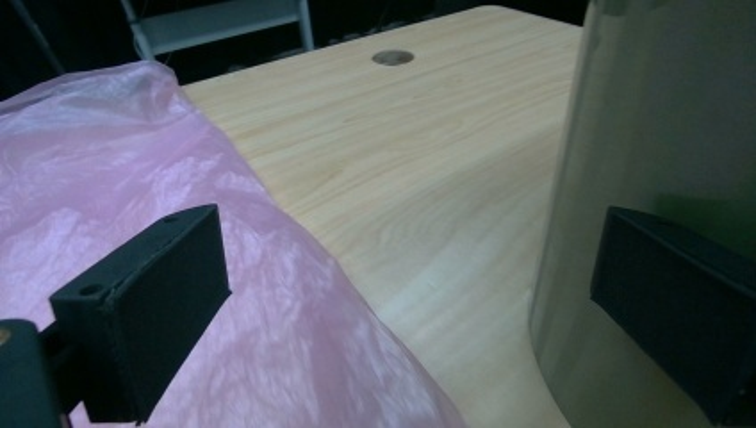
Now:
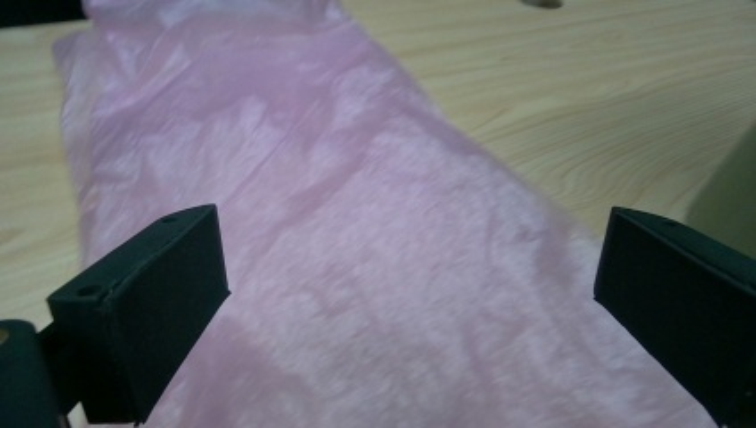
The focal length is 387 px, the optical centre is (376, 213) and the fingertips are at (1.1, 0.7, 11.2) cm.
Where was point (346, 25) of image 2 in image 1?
[191, 116]
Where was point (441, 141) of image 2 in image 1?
[245, 222]
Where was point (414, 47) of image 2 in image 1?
[261, 124]
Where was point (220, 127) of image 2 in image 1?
[20, 248]
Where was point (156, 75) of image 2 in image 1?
out of view
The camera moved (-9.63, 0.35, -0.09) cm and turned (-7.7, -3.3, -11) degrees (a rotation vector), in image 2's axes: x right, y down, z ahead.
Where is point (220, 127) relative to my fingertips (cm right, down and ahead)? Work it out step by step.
In image 1: (20, 248)
Lens distortion: small
With the camera's turn undone = (20, 248) rotated by (7.7, 3.3, 11) degrees = (61, 132)
Shift in x = 61 - 220 = -159 px
Pixels from centre = 61 - 376 = -315 px
Depth = (focal length * move right - pixels from centre * move ahead) / shift = (387 * (-9.63) - (-315) * (-0.09)) / (-159) = (-3726.81 - 28.35) / (-159) = -3755.16 / (-159) = 23.6 cm
Right of the camera = (x - centre x) * depth / focal length = (220 - 376) * 23.6 / 387 = -9.5 cm
Down from the camera = (y - centre y) * depth / focal length = (127 - 213) * 23.6 / 387 = -5.2 cm
Offset = (right, down, depth) - fingertips = (-9.5, -5.2, 23.6) - (1.1, 0.7, 11.2) = (-10.6, -5.9, 12.4) cm
Would closing now pinch that exact spot? no
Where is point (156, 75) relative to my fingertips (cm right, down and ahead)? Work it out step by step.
In image 1: out of view, so can't triangulate
Estimated depth ≈ 26.0 cm
Right of the camera = (x - centre x) * depth / focal length = (156 - 376) * 26.0 / 387 = -14.8 cm
Down from the camera = (y - centre y) * depth / focal length = (75 - 213) * 26.0 / 387 = -9.3 cm
Offset = (right, down, depth) - fingertips = (-14.8, -9.3, 26.0) - (1.1, 0.7, 11.2) = (-15.9, -10.0, 14.8) cm
Would closing now pinch that exact spot? no
